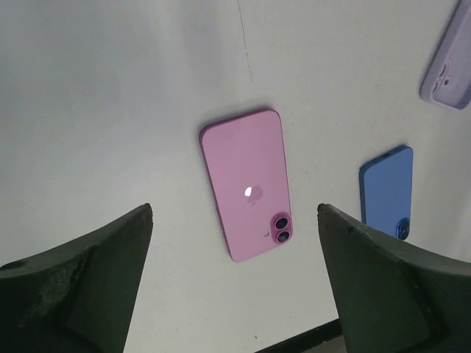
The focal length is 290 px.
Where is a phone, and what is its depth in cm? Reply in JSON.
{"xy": [243, 148], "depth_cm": 24.2}
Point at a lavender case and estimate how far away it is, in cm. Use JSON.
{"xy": [447, 82], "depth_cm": 30.7}
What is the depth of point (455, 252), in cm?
48.0
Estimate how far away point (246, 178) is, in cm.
25.9
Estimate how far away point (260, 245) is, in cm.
30.2
